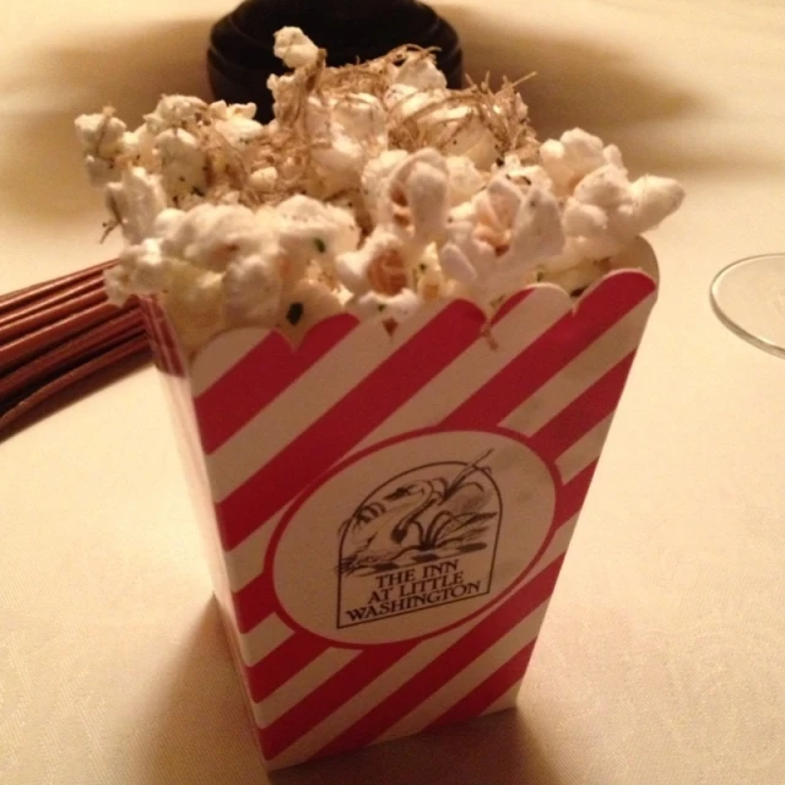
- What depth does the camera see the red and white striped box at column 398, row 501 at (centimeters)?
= 23.2
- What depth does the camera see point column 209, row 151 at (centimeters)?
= 21.9
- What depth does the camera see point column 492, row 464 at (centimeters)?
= 23.3
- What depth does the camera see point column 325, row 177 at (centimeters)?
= 22.0
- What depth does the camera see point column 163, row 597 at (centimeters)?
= 30.5
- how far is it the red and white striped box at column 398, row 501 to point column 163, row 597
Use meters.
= 0.097
